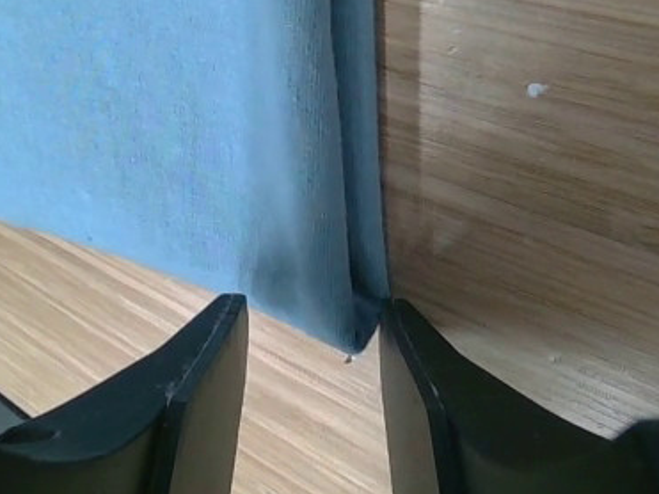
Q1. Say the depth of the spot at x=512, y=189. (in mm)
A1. 120 mm

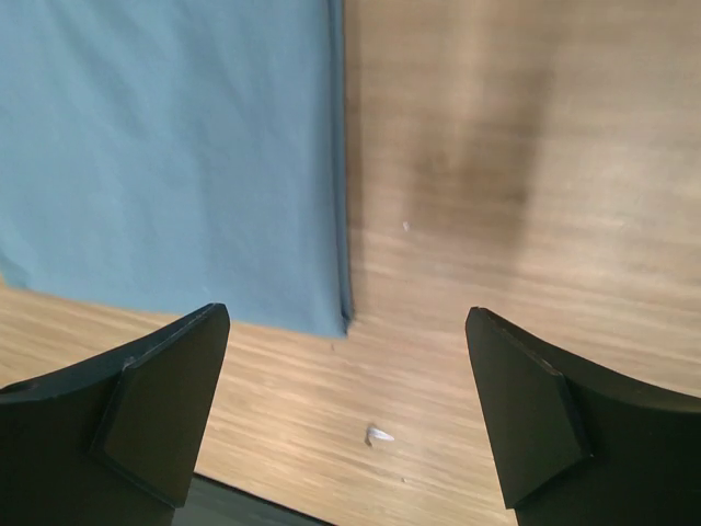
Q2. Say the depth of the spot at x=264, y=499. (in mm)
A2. 310 mm

